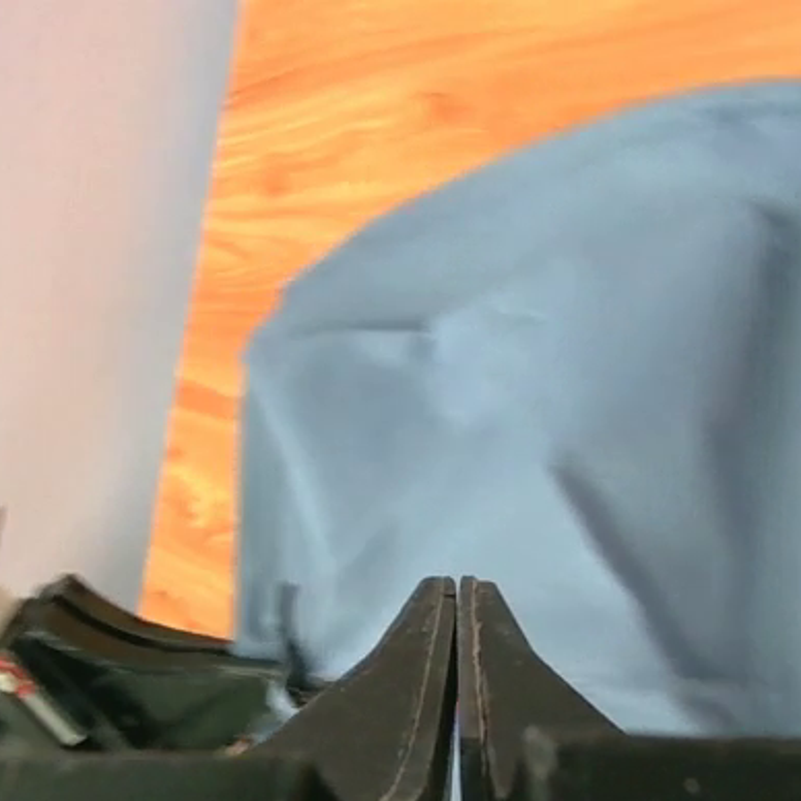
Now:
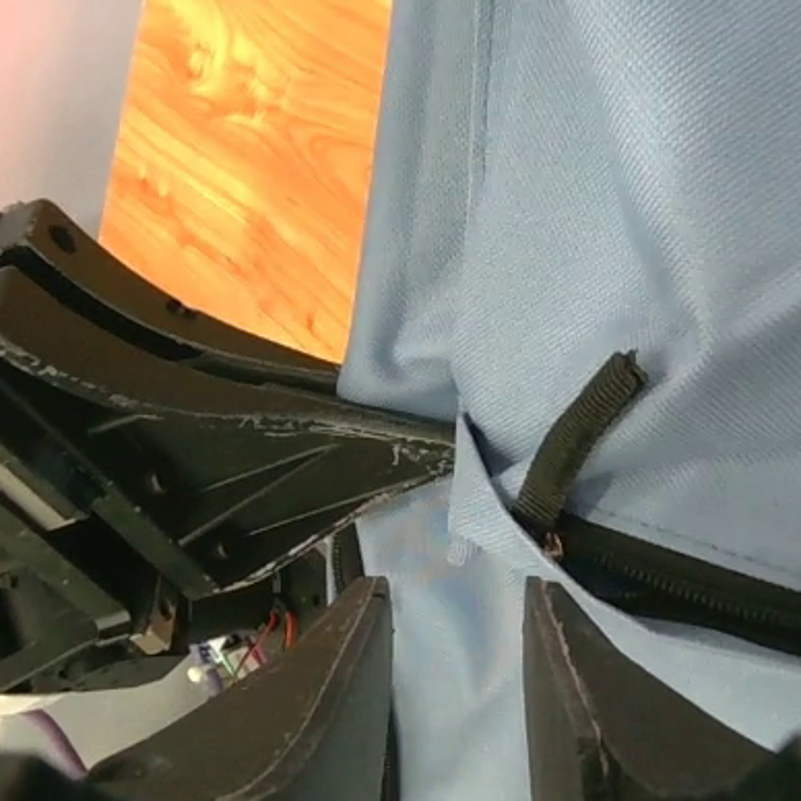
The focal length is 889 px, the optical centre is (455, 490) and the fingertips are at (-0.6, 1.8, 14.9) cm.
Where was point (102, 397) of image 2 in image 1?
[97, 661]
